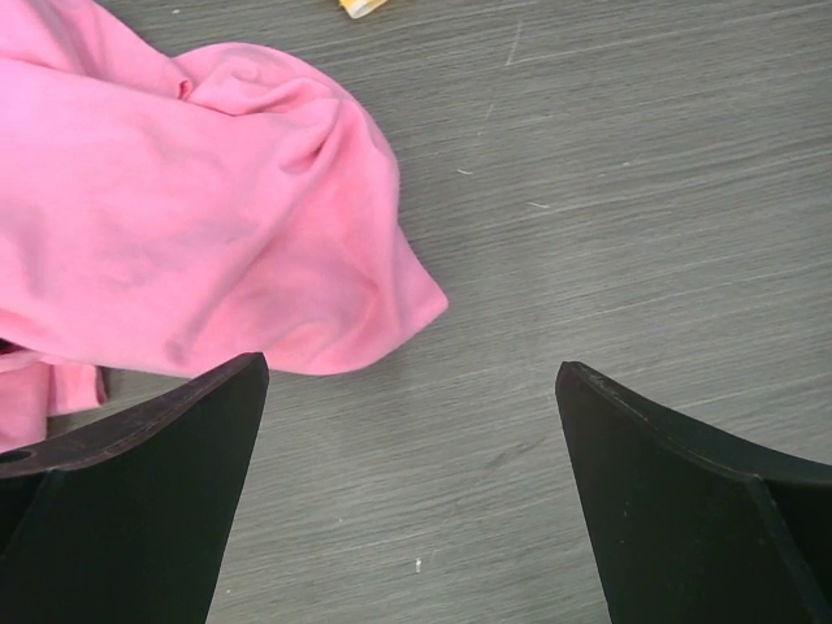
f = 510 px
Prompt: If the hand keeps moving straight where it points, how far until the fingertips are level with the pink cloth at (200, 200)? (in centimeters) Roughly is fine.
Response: I'd say 11 cm.

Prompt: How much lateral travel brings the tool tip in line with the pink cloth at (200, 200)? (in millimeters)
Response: About 102 mm to the left, I think.

